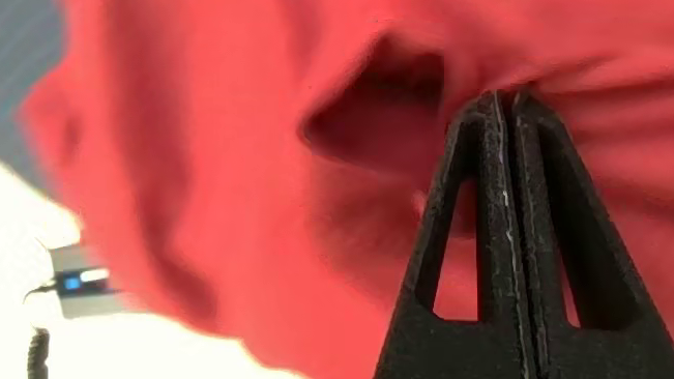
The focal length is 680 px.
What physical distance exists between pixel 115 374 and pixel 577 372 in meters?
1.049

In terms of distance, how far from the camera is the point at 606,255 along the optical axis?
90 mm

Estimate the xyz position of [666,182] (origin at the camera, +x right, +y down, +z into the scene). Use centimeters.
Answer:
(6.3, -0.1, 12.1)

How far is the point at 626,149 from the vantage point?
0.124m

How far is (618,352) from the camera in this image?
0.076m

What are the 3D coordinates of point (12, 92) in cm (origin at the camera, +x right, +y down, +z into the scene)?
(-10.9, -3.4, 24.9)

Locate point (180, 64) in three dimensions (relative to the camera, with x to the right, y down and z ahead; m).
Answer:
(-0.034, -0.028, 0.157)

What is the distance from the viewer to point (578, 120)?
0.127 meters

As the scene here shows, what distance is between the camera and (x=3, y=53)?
0.796 ft

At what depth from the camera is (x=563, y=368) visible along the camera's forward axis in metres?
0.076

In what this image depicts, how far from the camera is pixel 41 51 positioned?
230mm

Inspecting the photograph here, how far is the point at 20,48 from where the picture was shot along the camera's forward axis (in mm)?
236

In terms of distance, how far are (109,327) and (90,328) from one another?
3.5 centimetres

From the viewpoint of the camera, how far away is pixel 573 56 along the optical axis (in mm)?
123

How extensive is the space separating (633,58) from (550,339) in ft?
0.213
